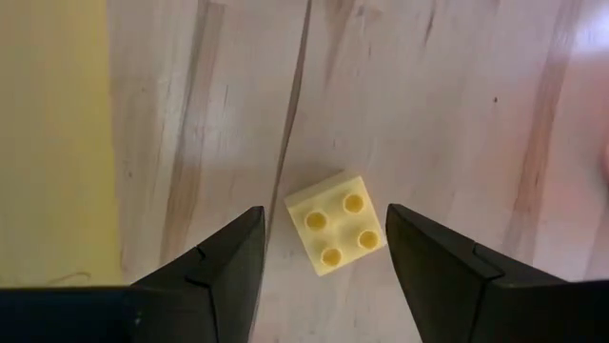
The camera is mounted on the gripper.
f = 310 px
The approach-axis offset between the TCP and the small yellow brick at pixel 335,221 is 14 millimetres.
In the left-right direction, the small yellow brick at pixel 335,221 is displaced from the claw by 3 millimetres to the right.
